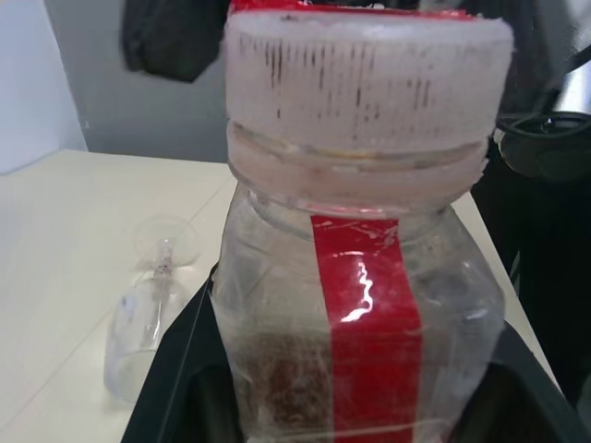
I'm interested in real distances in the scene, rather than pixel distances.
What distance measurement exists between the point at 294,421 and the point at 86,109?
89.6 cm

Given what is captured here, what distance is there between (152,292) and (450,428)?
0.300 m

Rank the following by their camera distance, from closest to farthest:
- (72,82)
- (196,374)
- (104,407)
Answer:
(196,374)
(104,407)
(72,82)

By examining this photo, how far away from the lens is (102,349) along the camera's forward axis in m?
0.312

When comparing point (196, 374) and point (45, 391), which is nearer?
point (196, 374)

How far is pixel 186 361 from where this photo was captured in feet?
0.199

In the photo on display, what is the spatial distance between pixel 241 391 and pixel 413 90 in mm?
59

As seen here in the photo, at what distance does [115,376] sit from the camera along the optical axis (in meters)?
0.255

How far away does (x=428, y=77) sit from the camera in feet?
0.203

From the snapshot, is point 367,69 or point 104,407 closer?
point 367,69

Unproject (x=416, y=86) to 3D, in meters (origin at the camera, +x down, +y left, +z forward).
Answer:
(-0.024, -0.021, 0.062)

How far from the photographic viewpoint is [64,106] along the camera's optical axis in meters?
0.756

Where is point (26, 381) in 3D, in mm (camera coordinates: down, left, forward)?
(124, 212, 284)

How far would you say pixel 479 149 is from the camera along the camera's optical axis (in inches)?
2.64

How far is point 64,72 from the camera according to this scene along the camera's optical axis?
746mm

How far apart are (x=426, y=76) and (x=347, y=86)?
0.53 inches

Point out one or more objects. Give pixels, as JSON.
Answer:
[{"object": "wine glass", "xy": [139, 337]}]

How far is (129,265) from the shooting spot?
1.316 ft
